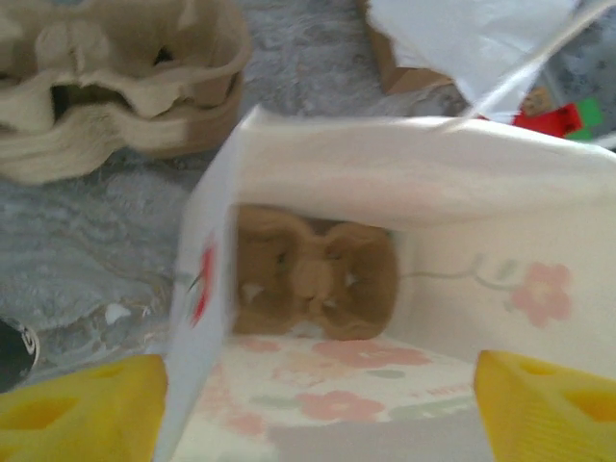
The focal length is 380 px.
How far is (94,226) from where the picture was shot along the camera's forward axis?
0.36 meters

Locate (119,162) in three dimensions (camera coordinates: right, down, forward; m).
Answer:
(-0.189, -0.068, 0.368)

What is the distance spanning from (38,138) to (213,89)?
116 mm

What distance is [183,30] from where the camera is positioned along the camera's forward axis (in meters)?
0.28

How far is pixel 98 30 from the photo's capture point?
23.8 centimetres

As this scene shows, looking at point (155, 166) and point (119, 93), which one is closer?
point (119, 93)

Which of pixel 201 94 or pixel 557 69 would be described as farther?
pixel 557 69

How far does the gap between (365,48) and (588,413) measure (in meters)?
0.45

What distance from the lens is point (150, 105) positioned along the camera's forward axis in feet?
0.81

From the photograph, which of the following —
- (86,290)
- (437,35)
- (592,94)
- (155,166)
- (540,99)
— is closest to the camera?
(86,290)

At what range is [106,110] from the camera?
25.7 centimetres

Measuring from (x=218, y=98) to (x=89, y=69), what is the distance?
0.08 metres

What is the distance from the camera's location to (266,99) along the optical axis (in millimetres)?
408

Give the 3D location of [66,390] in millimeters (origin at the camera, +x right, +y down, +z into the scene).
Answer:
(-48, 31, 72)

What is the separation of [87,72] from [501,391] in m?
0.25

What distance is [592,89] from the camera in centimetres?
53.3

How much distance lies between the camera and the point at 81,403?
0.07 metres
